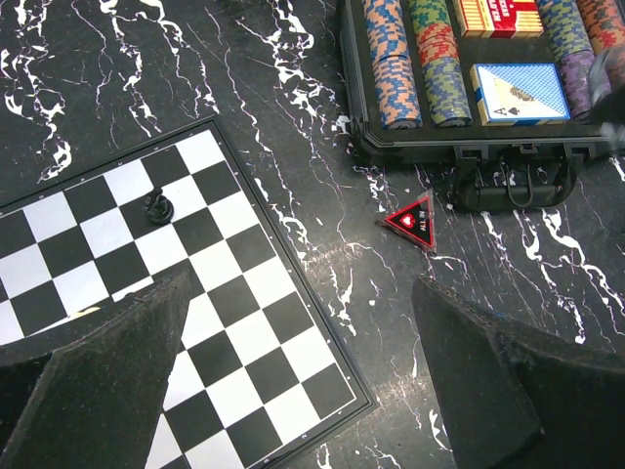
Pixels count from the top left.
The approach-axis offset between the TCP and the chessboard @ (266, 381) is 3.2cm.
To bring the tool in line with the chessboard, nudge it left.
